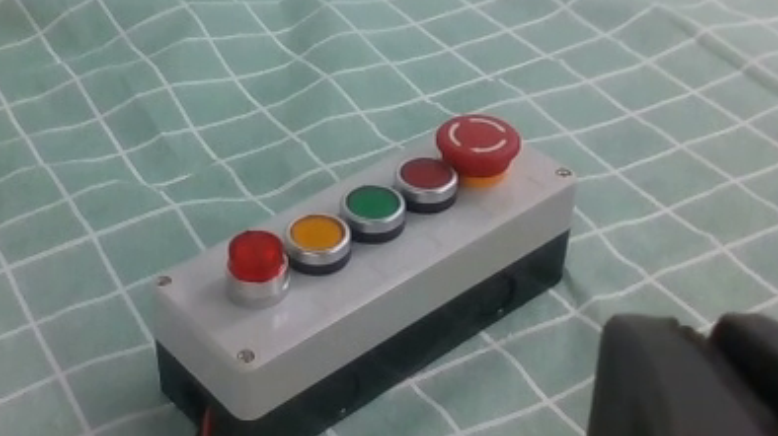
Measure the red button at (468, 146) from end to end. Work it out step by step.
Real size ≈ 3.8 cm
Edges: (437, 146), (520, 146)
Size in pixels = 520 − 437 = 83 px
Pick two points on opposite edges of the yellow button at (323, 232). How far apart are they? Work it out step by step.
Real size ≈ 2.2 cm
Edges: (291, 232), (342, 232)
Size in pixels = 342 − 291 = 51 px
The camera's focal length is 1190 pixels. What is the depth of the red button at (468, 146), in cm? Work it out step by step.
Depth = focal length × real size / size in pixels = 1190 × 3.8 / 83 = 54.5 cm
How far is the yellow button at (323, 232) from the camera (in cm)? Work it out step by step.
Depth = focal length × real size / size in pixels = 1190 × 2.2 / 51 = 51.3 cm
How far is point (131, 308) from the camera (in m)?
0.596
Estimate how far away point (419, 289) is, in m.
0.520
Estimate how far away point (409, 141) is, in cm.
69.4
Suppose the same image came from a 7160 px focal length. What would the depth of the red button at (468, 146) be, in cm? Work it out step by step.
Depth = focal length × real size / size in pixels = 7160 × 3.8 / 83 = 327.8 cm
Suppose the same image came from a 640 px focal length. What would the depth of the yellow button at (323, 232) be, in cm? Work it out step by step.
Depth = focal length × real size / size in pixels = 640 × 2.2 / 51 = 27.6 cm
